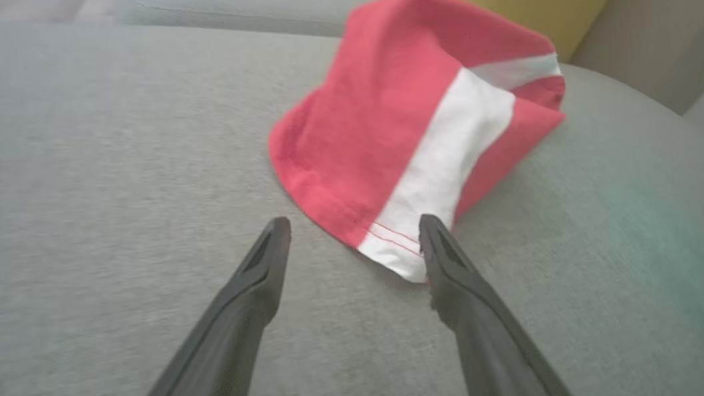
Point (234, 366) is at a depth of six centimetres.
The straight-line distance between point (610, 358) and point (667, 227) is fifteen centimetres.
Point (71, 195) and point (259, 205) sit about nine centimetres from each other.
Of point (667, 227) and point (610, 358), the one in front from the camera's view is point (610, 358).
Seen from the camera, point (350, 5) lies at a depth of fifty-eight centimetres.
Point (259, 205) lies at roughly seventeen centimetres from the camera.
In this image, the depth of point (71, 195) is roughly fifteen centimetres.
